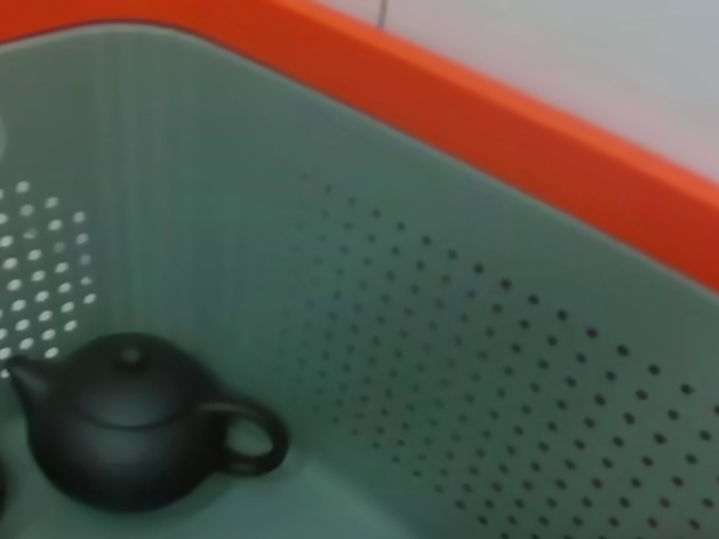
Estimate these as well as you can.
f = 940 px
larger camera distance the storage bin or the black teapot:
the black teapot
the black teapot est. width:
3 inches
